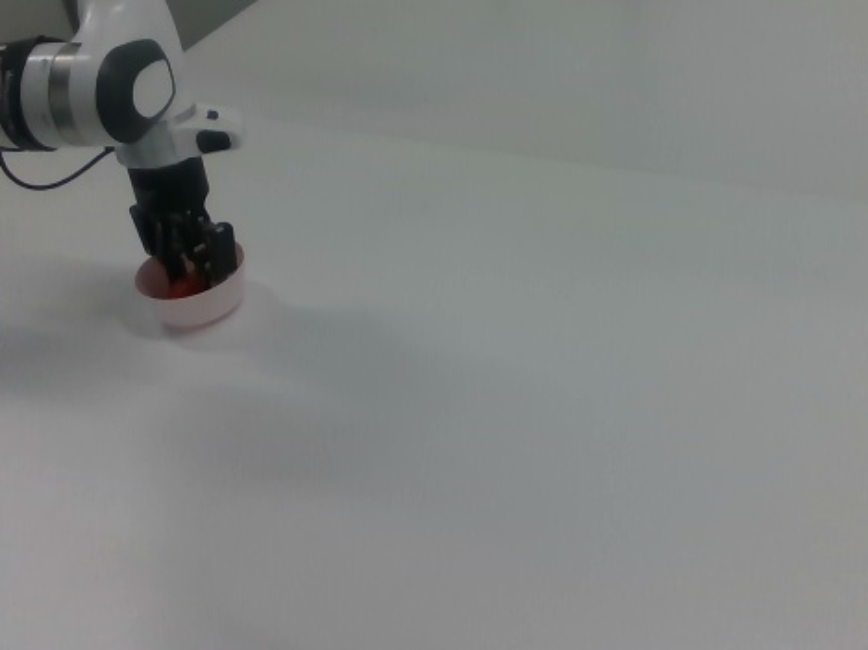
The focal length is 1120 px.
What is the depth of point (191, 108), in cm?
113.1
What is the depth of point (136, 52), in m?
1.022
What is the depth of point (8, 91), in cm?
100.1
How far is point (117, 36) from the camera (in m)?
1.023
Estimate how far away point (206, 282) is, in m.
1.196
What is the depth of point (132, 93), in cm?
100.3
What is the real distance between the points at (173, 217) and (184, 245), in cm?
3.2
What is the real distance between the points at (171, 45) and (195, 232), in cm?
19.9
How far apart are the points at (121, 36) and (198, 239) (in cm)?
25.1
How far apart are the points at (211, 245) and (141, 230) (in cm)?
12.5
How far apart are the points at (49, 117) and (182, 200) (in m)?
0.185
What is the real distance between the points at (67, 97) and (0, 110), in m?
0.068
